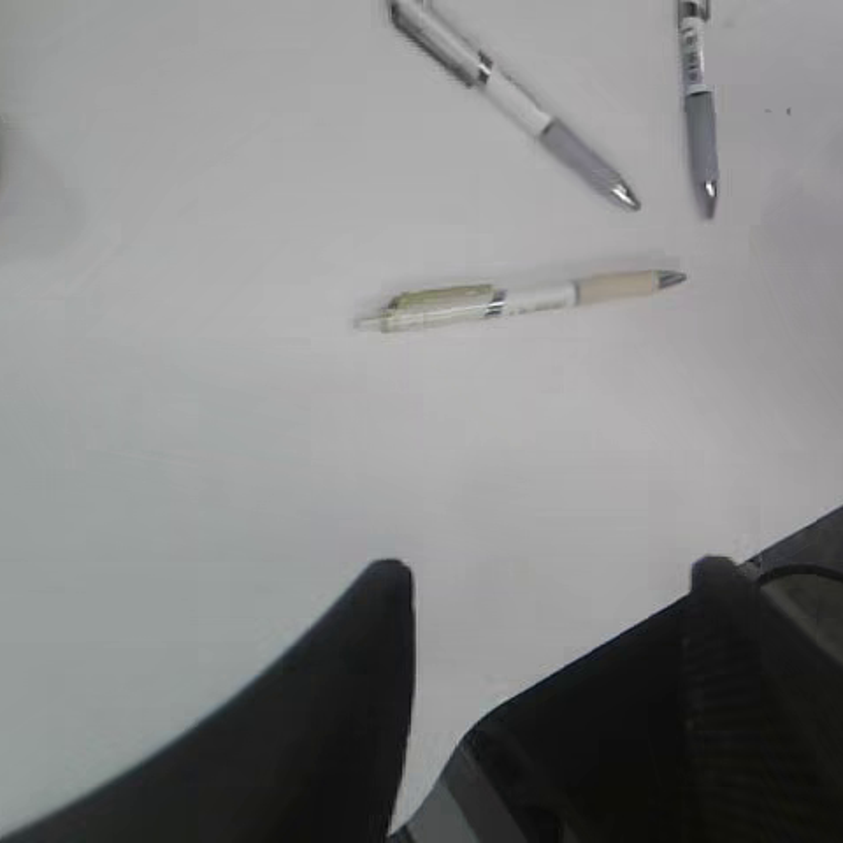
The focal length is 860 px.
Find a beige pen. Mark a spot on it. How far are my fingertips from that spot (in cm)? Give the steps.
Where the fingertips would meet: pixel (553, 621), depth ~ 12.0 cm
Beige pen: pixel (432, 308), depth ~ 35.9 cm
Ahead = object depth - fingertip depth = 35.9 - 12.0 = 23.9 cm
Right of the fingertips ~ -4.5 cm
Down from the fingertips ~ -6.7 cm
Distance = sqrt(ahead**2 + right**2 + down**2) = sqrt(23.9**2 + (-4.5)**2 + (-6.7)**2) = 25.2 cm
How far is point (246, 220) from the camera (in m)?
0.35
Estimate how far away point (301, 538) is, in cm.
35.4
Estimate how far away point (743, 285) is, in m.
0.41
